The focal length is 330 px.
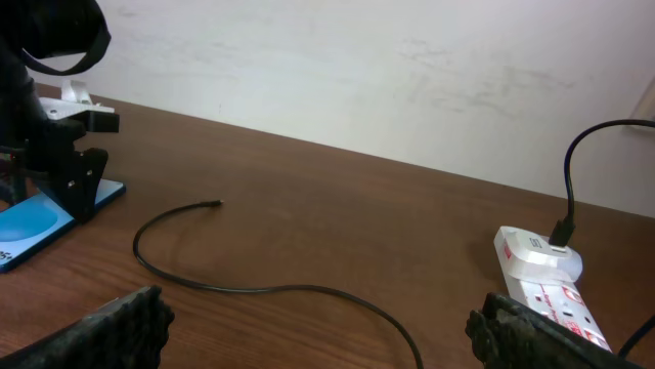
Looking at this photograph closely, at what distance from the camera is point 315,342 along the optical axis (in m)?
0.273

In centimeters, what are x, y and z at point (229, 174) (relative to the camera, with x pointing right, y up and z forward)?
(-14.1, 1.3, 49.4)

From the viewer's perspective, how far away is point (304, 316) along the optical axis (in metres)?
0.295

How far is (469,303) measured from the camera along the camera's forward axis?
33.5 cm

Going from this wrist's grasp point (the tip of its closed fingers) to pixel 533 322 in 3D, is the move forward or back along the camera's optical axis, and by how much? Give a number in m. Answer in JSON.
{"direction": "back", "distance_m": 0.022}

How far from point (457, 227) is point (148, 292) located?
0.436m

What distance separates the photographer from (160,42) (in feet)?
2.049

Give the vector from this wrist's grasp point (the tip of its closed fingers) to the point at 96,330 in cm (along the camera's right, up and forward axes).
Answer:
(-4.7, 0.5, -2.7)

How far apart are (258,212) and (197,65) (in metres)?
0.369

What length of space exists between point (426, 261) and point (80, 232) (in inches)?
14.88

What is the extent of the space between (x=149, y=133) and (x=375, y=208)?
413 millimetres

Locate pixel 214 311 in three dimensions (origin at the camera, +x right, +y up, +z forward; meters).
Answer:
(-0.095, -0.110, 0.286)

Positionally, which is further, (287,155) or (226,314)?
(287,155)

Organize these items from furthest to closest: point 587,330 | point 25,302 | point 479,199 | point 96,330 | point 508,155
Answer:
1. point 508,155
2. point 479,199
3. point 587,330
4. point 25,302
5. point 96,330

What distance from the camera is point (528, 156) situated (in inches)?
22.28

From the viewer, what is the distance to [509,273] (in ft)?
1.133

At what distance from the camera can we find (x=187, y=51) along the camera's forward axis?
62.0 cm

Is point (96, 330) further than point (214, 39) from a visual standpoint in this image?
No

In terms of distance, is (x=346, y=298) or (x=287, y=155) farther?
(x=287, y=155)

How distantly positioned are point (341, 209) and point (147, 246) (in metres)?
0.236

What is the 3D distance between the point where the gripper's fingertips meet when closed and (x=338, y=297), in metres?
0.235

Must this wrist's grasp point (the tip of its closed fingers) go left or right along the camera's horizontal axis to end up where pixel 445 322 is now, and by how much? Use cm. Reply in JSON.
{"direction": "right", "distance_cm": 11.4}

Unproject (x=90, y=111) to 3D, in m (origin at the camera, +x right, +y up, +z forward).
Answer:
(-0.249, 0.077, 0.350)

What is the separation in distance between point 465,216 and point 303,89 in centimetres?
34.8

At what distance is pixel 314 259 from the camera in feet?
1.178

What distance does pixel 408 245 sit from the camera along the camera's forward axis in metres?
0.404

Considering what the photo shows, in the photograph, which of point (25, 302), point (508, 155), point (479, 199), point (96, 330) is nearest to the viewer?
point (96, 330)
